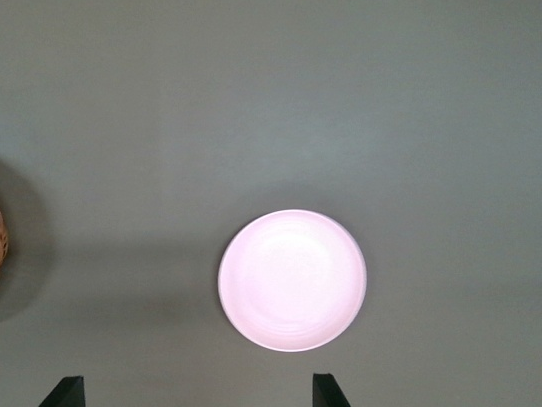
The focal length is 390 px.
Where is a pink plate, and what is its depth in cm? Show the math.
Position in the image: (292, 278)
Endpoints: (218, 281), (365, 281)
Span in pixels = 365 - 218 = 147 px
Real span ~ 19.8 cm
Depth = focal length * real span / span in pixels = 390 * 19.8 / 147 = 52.5 cm
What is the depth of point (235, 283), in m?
0.53
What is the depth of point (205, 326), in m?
0.56
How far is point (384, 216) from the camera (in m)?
0.53
